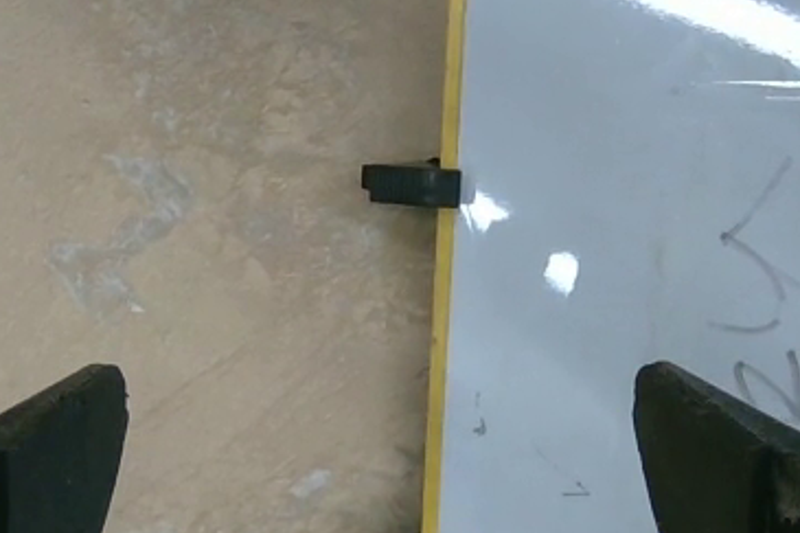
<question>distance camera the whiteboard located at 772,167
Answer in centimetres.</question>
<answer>26.6 cm.</answer>
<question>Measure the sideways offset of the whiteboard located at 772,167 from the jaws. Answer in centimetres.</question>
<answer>12.2 cm right.</answer>
